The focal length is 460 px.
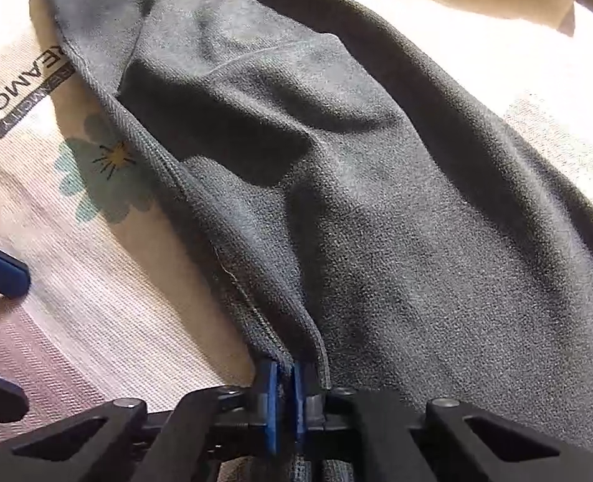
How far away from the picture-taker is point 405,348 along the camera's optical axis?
0.163 meters

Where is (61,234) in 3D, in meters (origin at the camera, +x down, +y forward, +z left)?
(-0.004, 0.195, 0.108)

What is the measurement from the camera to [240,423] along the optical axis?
9.7 cm

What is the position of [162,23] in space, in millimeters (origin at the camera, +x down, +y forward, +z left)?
(-126, 239, 76)

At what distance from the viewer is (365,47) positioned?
0.737 feet

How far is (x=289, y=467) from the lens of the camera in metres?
0.137

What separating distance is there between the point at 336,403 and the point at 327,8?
21.4cm

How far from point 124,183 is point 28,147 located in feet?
0.227

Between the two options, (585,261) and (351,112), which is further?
(351,112)

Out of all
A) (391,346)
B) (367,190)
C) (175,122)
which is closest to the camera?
(391,346)

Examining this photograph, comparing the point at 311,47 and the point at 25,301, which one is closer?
the point at 25,301

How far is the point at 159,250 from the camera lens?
190 millimetres

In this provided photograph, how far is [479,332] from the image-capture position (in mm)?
165

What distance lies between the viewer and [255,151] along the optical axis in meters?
0.199

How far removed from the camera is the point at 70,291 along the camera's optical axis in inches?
7.16

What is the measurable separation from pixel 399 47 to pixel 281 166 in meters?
0.091

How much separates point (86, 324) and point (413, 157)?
0.156 metres

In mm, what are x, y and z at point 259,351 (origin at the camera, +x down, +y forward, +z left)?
(40, 164, 13)

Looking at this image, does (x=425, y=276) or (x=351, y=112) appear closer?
(x=425, y=276)

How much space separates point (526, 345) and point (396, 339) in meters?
0.053

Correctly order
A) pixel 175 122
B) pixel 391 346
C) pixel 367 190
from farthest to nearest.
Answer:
pixel 175 122, pixel 367 190, pixel 391 346

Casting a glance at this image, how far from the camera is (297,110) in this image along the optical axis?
20.5 cm

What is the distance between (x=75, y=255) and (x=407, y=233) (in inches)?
5.62
